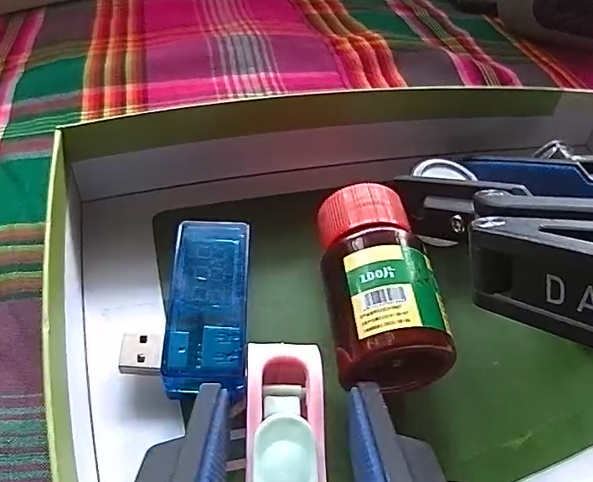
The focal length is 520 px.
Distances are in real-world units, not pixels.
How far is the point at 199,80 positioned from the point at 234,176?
0.076 m

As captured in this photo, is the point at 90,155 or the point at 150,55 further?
the point at 150,55

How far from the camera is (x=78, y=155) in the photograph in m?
0.163

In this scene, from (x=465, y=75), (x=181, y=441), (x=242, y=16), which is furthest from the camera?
(x=242, y=16)

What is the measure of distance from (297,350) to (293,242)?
0.058 m

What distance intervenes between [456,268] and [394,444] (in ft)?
0.314

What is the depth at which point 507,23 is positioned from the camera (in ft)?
1.064

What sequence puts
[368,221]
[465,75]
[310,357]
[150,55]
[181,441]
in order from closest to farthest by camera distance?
1. [181,441]
2. [310,357]
3. [368,221]
4. [150,55]
5. [465,75]

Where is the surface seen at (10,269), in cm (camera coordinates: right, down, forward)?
(-9.8, 0.9, 15.7)

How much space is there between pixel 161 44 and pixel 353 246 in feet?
0.579

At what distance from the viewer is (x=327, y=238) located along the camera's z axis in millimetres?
154

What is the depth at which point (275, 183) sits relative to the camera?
0.190 metres

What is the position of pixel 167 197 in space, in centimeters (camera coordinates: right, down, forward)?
(-4.7, -1.6, 18.2)

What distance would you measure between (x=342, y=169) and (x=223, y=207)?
0.159 feet

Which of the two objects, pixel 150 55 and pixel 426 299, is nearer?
pixel 426 299

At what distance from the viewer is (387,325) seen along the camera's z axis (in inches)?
4.88

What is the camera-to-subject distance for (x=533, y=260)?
0.087m

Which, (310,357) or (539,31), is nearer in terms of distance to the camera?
(310,357)

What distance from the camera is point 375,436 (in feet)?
0.314

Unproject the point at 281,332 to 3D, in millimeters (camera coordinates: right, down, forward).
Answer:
(-5, 27, 152)

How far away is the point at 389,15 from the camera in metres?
0.317

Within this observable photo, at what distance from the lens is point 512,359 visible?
15.4 cm

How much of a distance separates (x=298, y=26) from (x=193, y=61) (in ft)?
0.248
